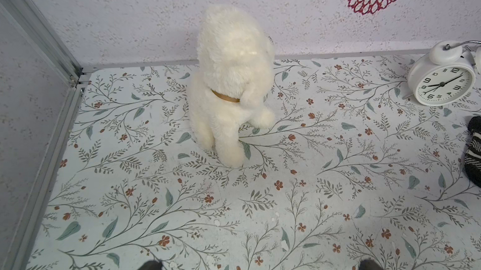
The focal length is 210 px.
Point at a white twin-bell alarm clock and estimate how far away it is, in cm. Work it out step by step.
Position in the image: (441, 78)
Edges: (433, 47), (470, 90)
Size in the image = sqrt((470 - 433)**2 + (90 - 47)**2) = 57 px
True size ~ 11.4 cm
Distance from the camera = focal length * true size / size in the image = 210 * 11.4 / 57 = 42.0 cm
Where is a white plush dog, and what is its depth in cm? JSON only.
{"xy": [232, 80], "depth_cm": 27.0}
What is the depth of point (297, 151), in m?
0.420
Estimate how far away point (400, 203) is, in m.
0.382
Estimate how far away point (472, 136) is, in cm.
46.3
